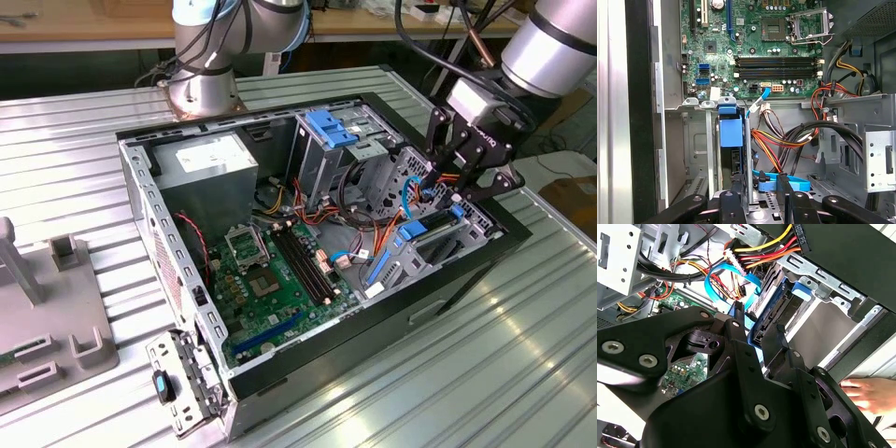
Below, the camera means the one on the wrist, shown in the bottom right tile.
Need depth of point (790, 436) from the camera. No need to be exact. 0.07 metres
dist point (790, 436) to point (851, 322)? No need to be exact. 0.15 metres
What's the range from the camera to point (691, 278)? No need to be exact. 0.26 metres
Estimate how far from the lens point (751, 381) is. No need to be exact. 0.07 metres
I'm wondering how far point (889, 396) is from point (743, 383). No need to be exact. 0.43 metres
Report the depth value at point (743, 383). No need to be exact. 0.07 metres
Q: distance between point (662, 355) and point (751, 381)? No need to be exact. 0.04 metres
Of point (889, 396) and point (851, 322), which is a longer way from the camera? point (889, 396)
